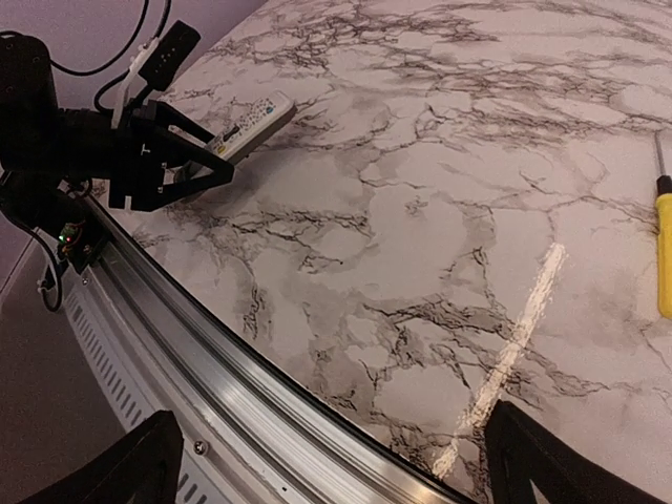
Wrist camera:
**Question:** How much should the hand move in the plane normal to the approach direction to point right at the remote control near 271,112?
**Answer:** Left by 4.9 centimeters, then up by 6.2 centimeters

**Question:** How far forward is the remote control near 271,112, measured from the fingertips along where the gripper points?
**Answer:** 24.7 centimeters

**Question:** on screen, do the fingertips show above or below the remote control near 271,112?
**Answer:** Below

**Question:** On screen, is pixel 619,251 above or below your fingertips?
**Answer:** Above

